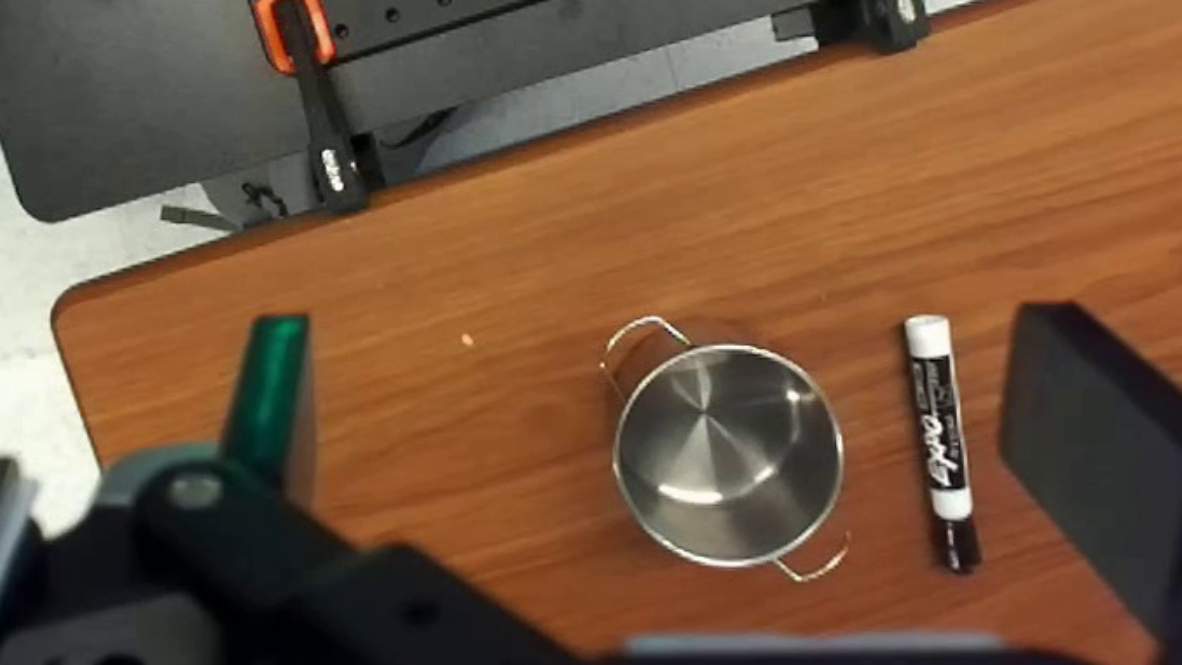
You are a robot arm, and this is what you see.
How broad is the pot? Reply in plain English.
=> The pot: about 4.1 inches.
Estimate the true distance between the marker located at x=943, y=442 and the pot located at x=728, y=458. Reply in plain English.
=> Close to 3.9 inches.
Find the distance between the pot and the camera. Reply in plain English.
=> I'd estimate 24.3 inches.
